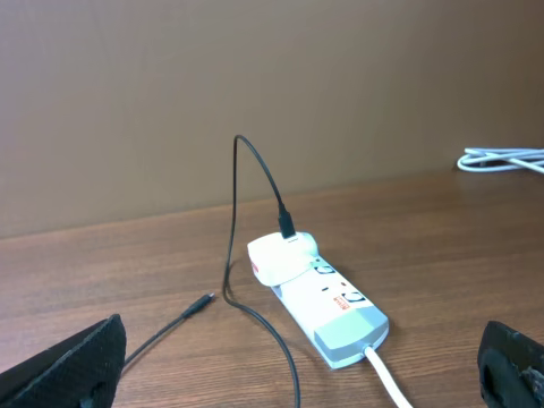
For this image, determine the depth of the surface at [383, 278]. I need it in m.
~0.392m
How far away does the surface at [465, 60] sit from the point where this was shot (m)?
~0.547m
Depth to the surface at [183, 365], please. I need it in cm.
~33.7cm
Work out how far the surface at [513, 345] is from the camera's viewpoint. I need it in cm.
~7.6cm
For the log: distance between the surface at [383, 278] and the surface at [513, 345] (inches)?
~12.9in
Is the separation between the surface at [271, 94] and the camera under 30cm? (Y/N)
N
